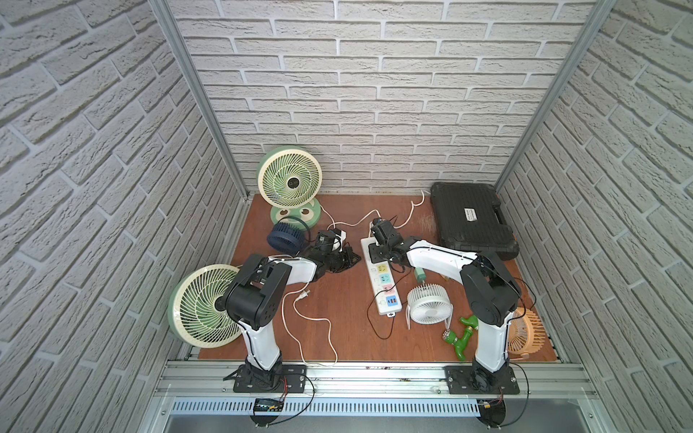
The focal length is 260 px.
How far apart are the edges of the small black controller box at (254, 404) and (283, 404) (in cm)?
8.4
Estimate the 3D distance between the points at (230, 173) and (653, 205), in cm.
133.8
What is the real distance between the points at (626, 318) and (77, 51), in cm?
134.7
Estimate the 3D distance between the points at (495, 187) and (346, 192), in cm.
69.2
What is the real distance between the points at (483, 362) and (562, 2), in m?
0.981
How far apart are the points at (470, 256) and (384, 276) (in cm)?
41.9
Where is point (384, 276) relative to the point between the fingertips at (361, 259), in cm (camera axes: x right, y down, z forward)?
8.2, 5.8, -1.5
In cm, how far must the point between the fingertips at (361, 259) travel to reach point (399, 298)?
18.7
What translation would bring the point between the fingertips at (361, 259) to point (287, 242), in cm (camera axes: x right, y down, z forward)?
-26.8, -6.4, -1.4
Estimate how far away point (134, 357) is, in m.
0.664
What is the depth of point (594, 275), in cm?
73.4
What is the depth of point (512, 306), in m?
0.533
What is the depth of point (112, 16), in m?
0.581
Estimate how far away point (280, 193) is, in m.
0.947
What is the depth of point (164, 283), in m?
0.765
